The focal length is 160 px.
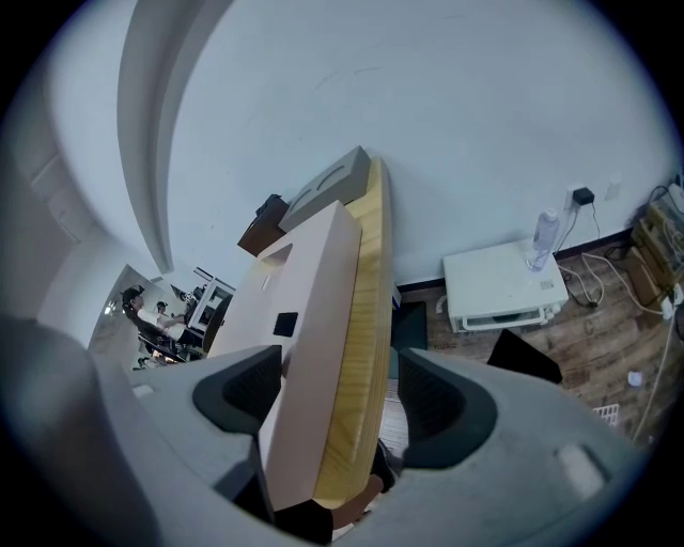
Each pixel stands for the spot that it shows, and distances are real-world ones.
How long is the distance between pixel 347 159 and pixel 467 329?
0.648m

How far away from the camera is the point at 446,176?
0.372 m

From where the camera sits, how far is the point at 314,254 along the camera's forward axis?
0.417 feet

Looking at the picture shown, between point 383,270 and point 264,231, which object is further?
point 264,231

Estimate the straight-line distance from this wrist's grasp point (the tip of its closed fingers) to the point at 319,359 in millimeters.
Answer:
12

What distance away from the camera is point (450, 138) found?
0.938 feet

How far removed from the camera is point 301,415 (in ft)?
0.280

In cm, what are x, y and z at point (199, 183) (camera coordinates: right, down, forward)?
(-62.6, -38.9, 53.0)

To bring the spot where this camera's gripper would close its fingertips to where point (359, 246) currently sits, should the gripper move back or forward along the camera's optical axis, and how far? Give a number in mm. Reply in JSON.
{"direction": "forward", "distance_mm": 107}

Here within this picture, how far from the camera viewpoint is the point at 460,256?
22.45 inches

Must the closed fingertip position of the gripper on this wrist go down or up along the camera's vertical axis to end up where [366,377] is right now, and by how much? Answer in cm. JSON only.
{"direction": "down", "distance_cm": 3.9}

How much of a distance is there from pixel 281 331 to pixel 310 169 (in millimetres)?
493

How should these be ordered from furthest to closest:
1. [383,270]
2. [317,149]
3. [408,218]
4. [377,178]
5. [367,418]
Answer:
[408,218] → [317,149] → [377,178] → [383,270] → [367,418]

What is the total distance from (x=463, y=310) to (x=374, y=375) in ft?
1.746

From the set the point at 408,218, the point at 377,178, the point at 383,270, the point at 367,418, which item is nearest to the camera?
the point at 367,418

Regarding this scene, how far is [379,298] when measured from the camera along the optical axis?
0.161 metres

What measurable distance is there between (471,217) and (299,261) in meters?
0.599

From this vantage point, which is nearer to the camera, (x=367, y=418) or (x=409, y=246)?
(x=367, y=418)

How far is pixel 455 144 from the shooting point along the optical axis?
0.293 metres

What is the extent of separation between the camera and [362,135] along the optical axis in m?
0.339

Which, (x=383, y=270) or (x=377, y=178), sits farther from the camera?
(x=377, y=178)

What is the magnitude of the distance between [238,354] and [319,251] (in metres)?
0.088

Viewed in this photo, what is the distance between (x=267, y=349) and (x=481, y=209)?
65.0cm

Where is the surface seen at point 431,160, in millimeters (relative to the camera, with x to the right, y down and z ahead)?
(243, -293, 349)

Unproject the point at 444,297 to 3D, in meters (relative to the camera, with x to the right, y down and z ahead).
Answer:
(0.546, 0.143, 0.759)

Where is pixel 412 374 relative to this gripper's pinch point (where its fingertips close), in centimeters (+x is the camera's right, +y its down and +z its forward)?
(4.3, -0.1, -3.8)

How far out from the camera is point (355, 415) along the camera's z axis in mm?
107
